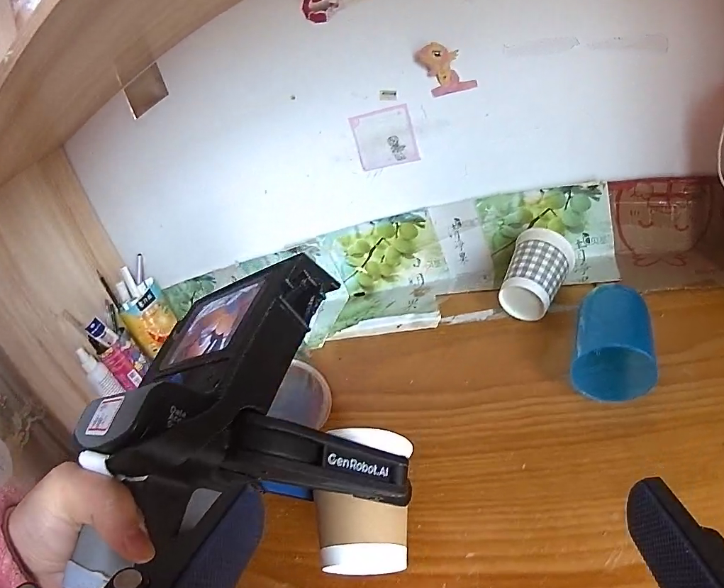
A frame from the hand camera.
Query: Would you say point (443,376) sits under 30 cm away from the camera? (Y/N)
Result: N
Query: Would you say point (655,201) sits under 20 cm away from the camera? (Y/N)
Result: N
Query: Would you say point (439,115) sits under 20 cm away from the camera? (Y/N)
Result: N
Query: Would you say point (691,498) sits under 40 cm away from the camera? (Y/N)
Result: Y
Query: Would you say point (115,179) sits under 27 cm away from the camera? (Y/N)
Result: N
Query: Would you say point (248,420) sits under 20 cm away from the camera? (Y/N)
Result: Y
